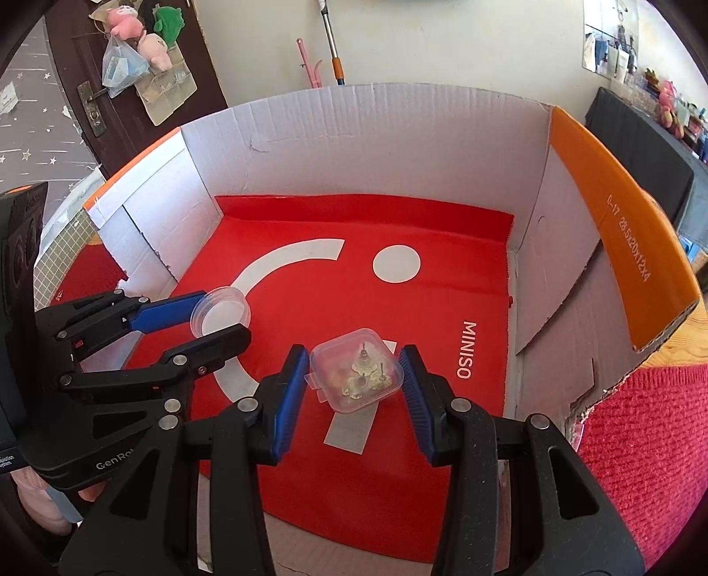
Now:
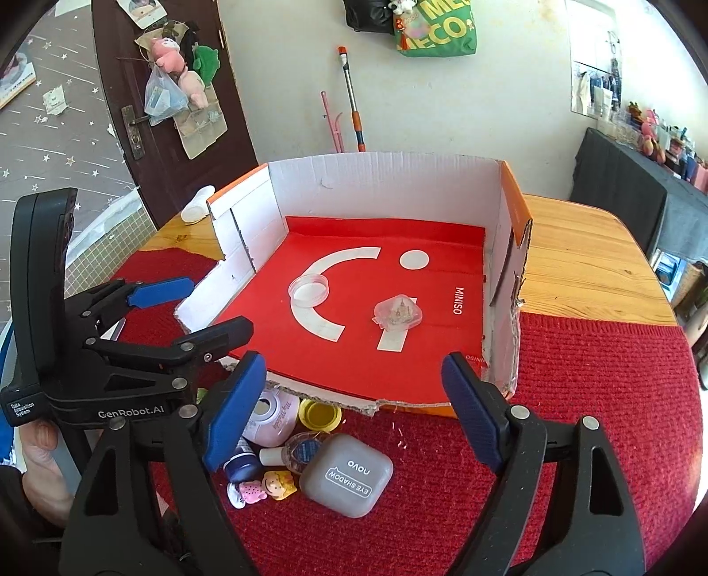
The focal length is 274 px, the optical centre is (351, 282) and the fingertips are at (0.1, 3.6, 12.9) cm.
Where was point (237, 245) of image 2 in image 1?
[144, 252]
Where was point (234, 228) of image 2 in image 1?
[134, 231]
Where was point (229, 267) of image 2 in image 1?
[135, 286]
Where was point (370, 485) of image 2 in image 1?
out of view
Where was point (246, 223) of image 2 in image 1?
[154, 217]
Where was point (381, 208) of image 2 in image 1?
[346, 178]
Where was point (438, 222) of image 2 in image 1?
[437, 201]
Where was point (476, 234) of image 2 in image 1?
[499, 222]
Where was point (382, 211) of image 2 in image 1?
[346, 181]
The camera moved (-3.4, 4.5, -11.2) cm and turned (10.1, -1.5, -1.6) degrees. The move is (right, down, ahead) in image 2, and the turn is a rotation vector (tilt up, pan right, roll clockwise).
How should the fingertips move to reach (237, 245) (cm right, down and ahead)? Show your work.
Same point in image 1: (144, 252)
Lens distortion: too large to triangulate
Estimated depth ≈ 29.4 cm
Right of the camera ≈ -13.1 cm
Down from the camera ≈ -4.3 cm
Offset = (right, down, depth) − fingertips = (-13.1, -4.3, 29.4) − (0.1, 3.6, 12.9) = (-13.2, -7.9, 16.5) cm
Between the fingers? no
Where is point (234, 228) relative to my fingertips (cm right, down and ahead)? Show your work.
Same point in image 1: (134, 231)
Lens distortion: too large to triangulate
Estimated depth ≈ 28.4 cm
Right of the camera ≈ -13.1 cm
Down from the camera ≈ -6.1 cm
Offset = (right, down, depth) − fingertips = (-13.1, -6.1, 28.4) − (0.1, 3.6, 12.9) = (-13.2, -9.7, 15.5) cm
Between the fingers? no
